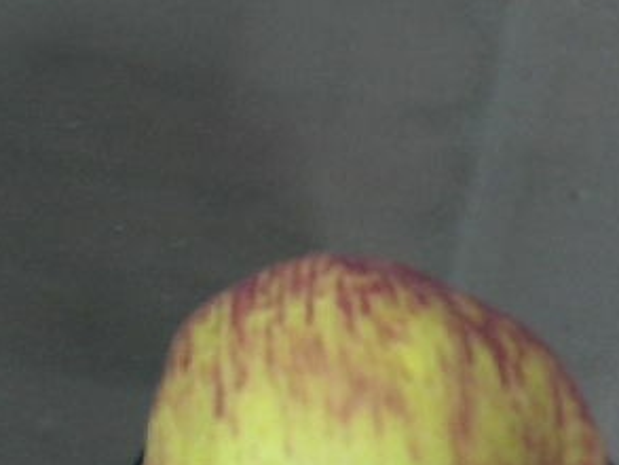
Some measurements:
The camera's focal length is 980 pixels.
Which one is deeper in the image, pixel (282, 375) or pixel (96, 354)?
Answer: pixel (96, 354)
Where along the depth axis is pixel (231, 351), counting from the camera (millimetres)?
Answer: about 118 millimetres
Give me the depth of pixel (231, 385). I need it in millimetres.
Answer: about 113 millimetres
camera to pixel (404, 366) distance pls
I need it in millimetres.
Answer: about 112 millimetres
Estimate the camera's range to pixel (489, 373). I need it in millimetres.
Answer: about 116 millimetres
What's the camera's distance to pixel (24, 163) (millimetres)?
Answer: about 174 millimetres
